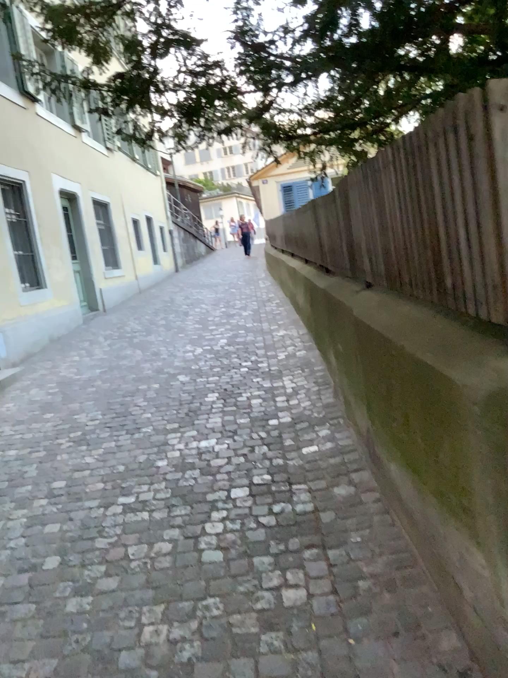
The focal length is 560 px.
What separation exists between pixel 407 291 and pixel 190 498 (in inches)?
59.7

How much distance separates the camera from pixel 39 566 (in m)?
2.47

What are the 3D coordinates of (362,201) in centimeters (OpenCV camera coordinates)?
(55, -66, 284)

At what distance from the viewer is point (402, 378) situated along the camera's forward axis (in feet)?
6.73

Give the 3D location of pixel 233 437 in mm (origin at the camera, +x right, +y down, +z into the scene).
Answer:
(-129, 683, 3664)

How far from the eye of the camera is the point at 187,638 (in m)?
1.94

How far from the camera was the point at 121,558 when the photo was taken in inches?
96.4

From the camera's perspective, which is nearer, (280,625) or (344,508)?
(280,625)

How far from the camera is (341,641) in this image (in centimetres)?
184

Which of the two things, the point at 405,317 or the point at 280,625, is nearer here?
the point at 280,625

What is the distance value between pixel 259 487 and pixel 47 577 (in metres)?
1.09

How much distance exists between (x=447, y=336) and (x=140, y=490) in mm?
1955

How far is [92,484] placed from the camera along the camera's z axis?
319cm

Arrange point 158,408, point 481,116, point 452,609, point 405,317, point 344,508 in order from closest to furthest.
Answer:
1. point 481,116
2. point 452,609
3. point 405,317
4. point 344,508
5. point 158,408

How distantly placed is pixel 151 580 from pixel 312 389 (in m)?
2.35

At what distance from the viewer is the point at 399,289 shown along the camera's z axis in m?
2.54

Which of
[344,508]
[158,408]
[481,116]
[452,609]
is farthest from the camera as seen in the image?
[158,408]

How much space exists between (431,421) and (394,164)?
39.0 inches

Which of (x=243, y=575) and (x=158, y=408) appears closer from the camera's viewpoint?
(x=243, y=575)

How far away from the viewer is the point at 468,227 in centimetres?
154

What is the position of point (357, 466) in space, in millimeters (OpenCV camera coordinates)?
(557, 717, 3012)

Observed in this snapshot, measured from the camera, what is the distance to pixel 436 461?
1774mm

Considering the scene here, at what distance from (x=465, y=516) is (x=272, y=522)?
120 cm
